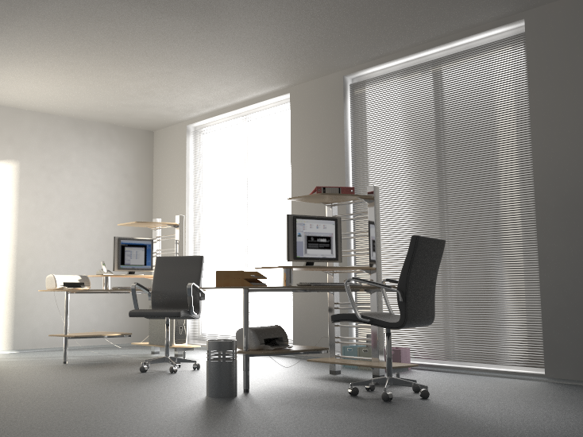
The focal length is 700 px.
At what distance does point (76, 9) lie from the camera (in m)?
5.63

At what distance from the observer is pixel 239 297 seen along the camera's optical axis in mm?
8618

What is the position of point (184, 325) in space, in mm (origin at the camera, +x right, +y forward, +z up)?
(-1141, 7488, -1140)

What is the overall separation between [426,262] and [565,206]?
1525 millimetres

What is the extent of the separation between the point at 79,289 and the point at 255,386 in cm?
247

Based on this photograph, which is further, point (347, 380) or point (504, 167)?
point (504, 167)

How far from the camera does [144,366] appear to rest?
616cm

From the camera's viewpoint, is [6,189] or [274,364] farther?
[6,189]

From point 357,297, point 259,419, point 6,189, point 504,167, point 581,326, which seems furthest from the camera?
point 6,189

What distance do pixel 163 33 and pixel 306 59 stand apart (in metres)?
1.52

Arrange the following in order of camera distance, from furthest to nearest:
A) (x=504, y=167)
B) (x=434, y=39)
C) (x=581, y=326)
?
(x=434, y=39) > (x=504, y=167) > (x=581, y=326)

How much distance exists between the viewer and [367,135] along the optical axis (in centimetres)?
716

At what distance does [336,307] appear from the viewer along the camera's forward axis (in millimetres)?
6104

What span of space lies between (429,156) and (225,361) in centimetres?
299

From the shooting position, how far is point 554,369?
18.3ft

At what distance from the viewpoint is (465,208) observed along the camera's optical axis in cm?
629

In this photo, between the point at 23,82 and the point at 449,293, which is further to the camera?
the point at 23,82

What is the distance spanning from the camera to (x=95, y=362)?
703cm

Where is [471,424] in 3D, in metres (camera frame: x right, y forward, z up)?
(0.93, 3.75, -1.07)

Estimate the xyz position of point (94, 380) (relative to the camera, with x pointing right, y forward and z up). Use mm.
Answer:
(-1567, 5538, -1290)

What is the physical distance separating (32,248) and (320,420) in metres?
5.83

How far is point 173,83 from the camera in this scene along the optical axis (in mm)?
7667

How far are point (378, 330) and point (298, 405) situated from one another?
1553 mm
